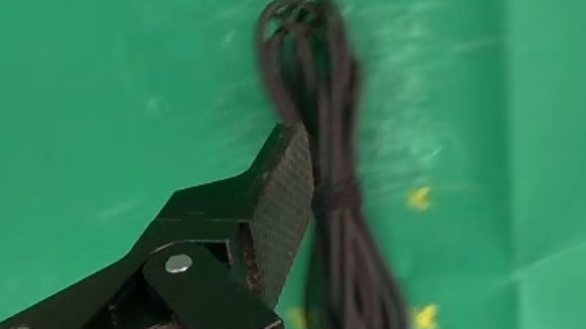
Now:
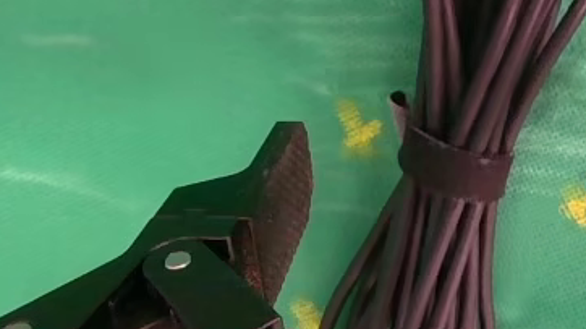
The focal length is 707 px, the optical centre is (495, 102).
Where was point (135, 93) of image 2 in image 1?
hidden
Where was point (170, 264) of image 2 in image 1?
on the gripper
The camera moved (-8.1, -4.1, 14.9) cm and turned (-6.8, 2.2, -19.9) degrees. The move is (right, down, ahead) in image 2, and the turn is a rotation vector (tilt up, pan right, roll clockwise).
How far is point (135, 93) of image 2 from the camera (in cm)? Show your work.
Same point in image 1: hidden, so can't triangulate
Estimated depth ≈ 19.1 cm
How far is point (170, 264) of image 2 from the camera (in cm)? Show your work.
Same point in image 1: it moves with the camera, so can't triangulate
Estimated depth ≈ 10.5 cm
